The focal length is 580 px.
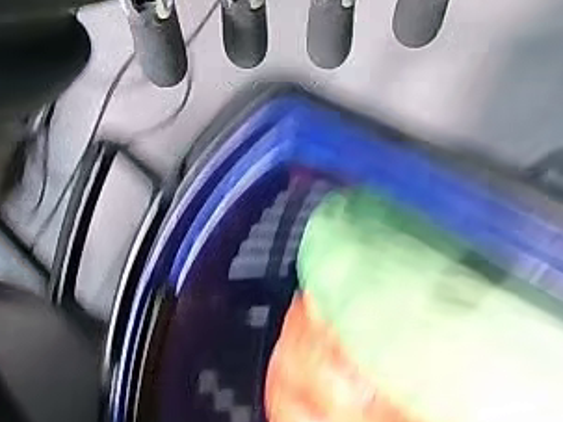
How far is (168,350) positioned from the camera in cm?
39.1

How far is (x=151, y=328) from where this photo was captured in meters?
0.38

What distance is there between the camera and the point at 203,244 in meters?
0.36

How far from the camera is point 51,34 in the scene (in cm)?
6.0

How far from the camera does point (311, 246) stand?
1.043 ft

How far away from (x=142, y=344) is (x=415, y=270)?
193mm

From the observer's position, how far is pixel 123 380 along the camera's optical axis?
0.39m

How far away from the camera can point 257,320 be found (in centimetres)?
43.0

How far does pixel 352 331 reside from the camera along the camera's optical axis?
29.1 cm

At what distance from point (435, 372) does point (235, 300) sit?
17.5 centimetres

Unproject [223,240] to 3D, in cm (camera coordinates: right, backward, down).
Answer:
(-3.7, -37.1, 1.8)

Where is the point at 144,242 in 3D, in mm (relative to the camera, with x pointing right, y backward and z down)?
(-88, -374, 20)

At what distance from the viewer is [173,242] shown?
0.36 metres

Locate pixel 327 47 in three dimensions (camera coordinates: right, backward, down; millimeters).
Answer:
(15, -193, -54)
